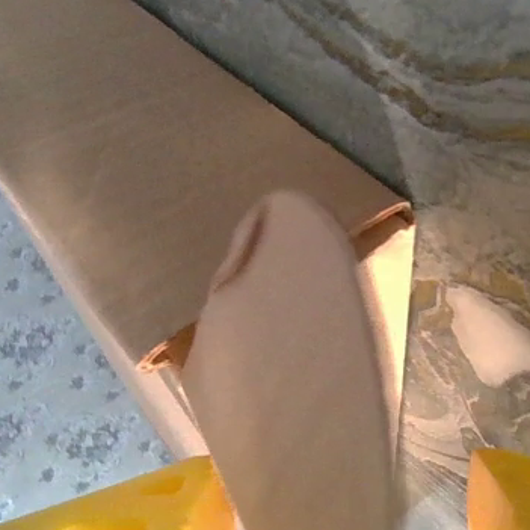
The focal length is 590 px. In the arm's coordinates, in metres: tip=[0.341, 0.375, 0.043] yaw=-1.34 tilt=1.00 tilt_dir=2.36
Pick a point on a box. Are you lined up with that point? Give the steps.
Box: pixel (120, 166)
Where the gripper would land if lowered vertically: (463, 393)
Error right in the image: about -0.051 m
Error up in the image: about 0.033 m
Image right, in the arm's axes = (cos(yaw), sin(yaw)) = (cos(-1.34), sin(-1.34)) = (0.229, -0.973)
Image up, in the arm's axes = (-sin(yaw), cos(yaw)) = (0.973, 0.229)
Move = error right * image right + error up * image up = -0.051 * (0.229, -0.973) + 0.033 * (0.973, 0.229) = (0.020, 0.057) m
New position = tip + move = (0.341, 0.375) + (0.020, 0.057) = (0.361, 0.432) m
Distance to move = sqrt(0.020^2 + 0.057^2) = 0.060 m
Lined up (within 0.02 m)? 0.060 >= 0.02, so no
